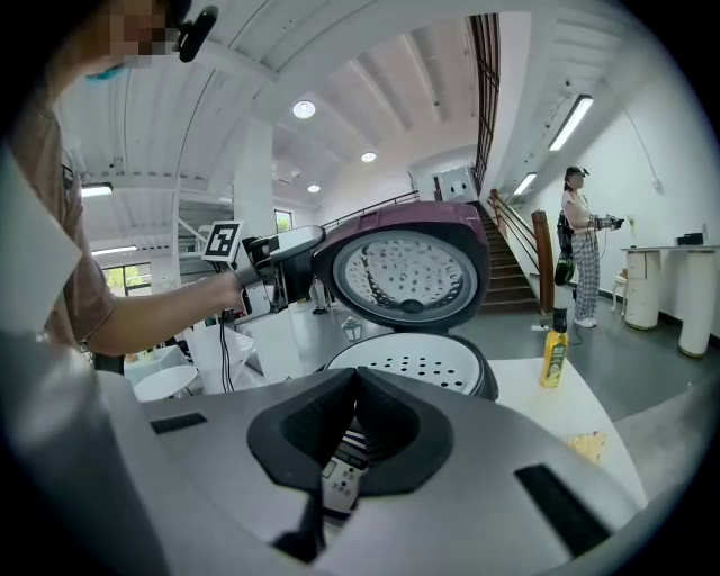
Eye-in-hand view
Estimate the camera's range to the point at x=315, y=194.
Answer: 800.0 cm
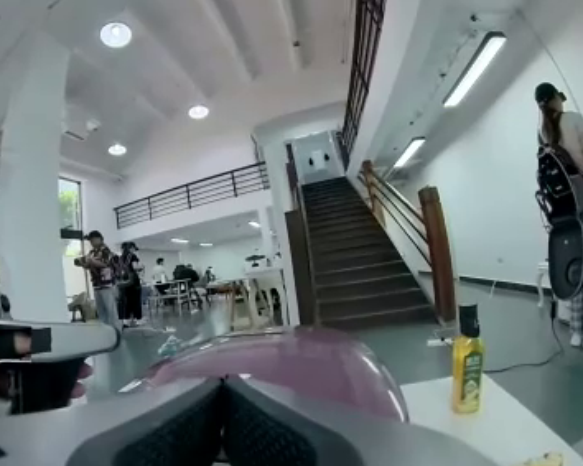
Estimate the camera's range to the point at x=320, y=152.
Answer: 840.2 cm
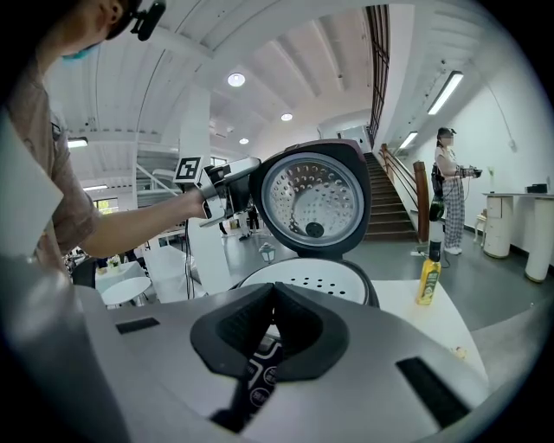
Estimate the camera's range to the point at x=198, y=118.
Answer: 104.1 cm
